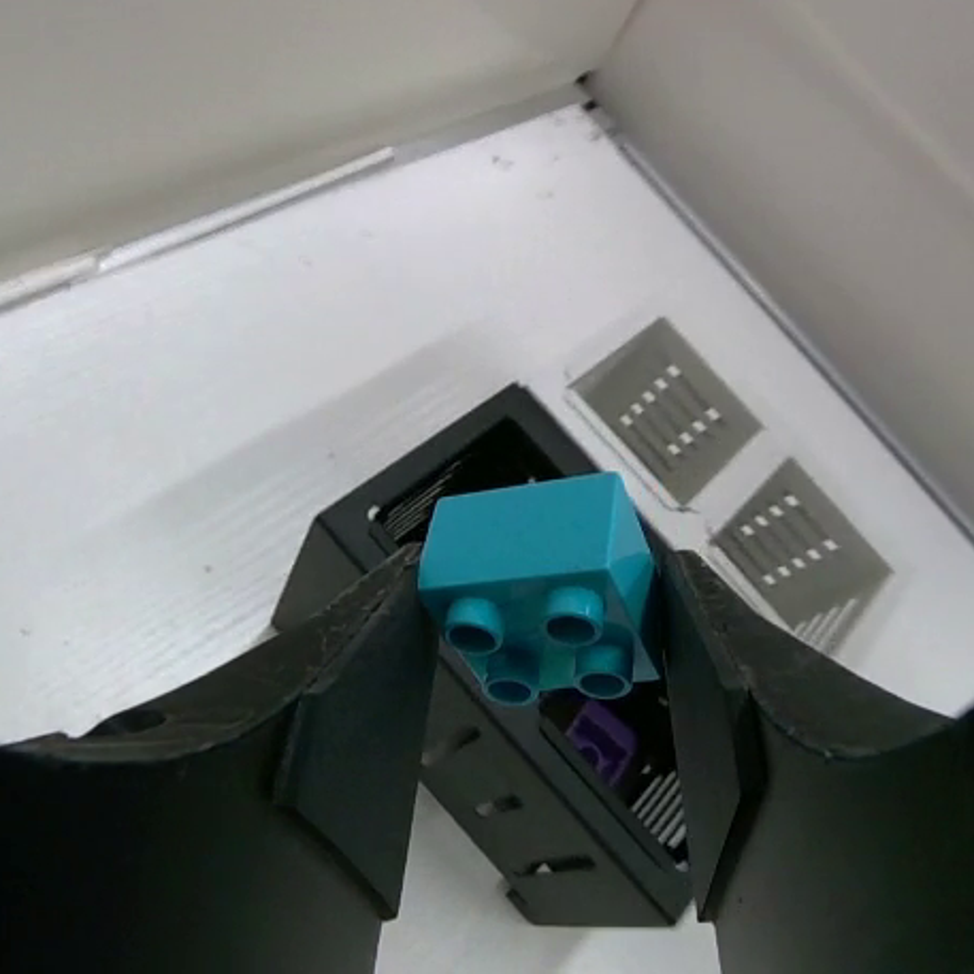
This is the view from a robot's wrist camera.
Q1. If the photo were a map with north at the top, would the purple brick located at [606, 747] be north of the teal brick located at [533, 559]?
A1. No

Q2. Suppose you skip the purple brick located at [606, 747] except when it is nearer the camera than the teal brick located at [533, 559]. Do you skip the purple brick located at [606, 747]?
A2. Yes

